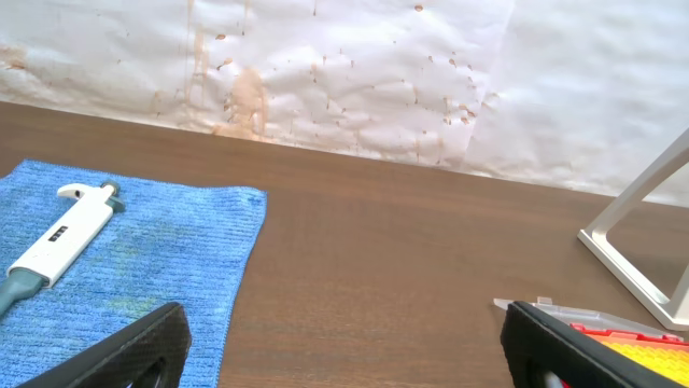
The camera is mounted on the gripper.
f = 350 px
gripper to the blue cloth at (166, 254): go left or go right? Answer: left
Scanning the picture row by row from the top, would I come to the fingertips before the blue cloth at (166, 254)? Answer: no
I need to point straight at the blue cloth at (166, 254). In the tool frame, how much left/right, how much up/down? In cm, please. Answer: 17.5 cm left / 12.4 cm down
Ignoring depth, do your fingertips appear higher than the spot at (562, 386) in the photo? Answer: yes
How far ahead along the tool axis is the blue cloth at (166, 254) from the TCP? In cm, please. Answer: 18.9 cm
